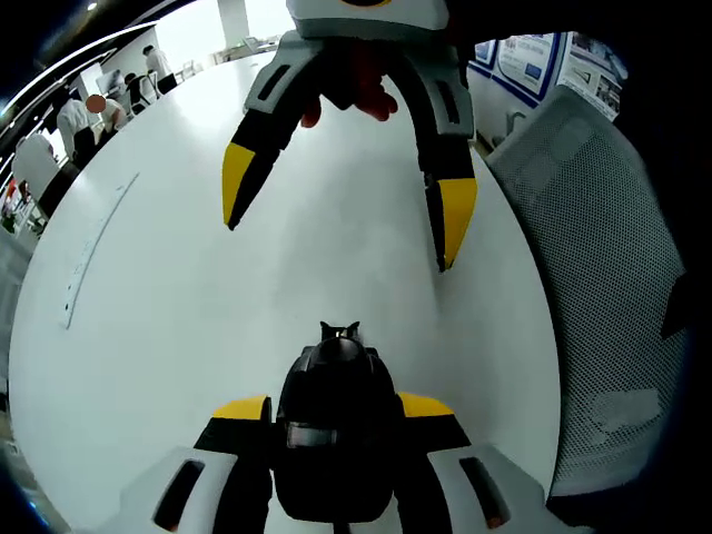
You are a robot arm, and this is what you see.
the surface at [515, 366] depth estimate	147 millimetres
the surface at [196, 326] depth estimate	161 millimetres
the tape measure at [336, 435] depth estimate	63 millimetres
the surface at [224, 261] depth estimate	188 millimetres
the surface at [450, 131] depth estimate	90 millimetres
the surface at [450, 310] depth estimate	169 millimetres
